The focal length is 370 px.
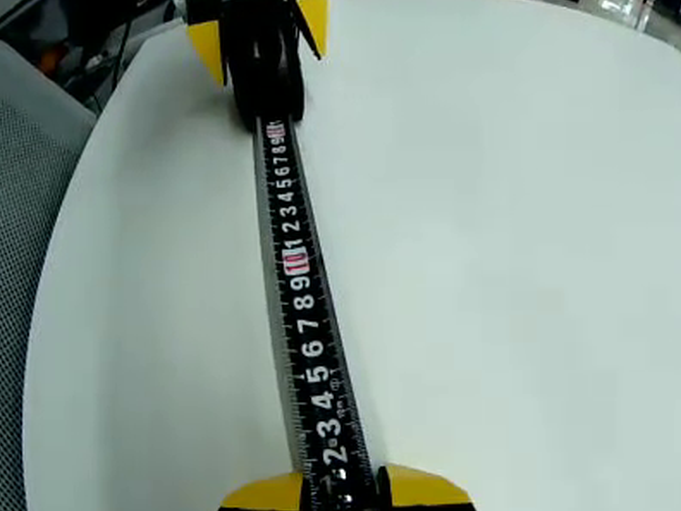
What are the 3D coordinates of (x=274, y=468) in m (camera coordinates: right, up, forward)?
(-0.026, -0.081, 0.120)

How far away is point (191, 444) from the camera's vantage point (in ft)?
0.414

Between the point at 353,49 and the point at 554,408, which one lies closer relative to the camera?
the point at 554,408

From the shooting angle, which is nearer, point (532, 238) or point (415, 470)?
point (415, 470)

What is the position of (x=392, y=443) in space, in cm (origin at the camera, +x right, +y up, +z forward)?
(2.0, -7.1, 12.4)

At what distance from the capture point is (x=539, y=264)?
0.164m

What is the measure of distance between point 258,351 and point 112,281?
0.332 feet

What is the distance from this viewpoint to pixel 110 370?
146mm

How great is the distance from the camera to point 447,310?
15.4 cm

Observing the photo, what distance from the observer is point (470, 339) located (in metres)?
0.145

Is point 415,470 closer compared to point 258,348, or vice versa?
point 415,470

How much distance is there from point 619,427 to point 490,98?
241mm

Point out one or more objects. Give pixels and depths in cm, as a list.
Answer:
- case [260, 55]: 19.8 cm
- blade [301, 289]: 14.6 cm

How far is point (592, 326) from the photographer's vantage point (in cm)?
14.4

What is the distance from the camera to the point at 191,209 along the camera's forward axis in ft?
0.653

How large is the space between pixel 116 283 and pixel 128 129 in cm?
16.5

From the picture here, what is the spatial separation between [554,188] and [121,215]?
0.889 feet

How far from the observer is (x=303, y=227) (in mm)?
168
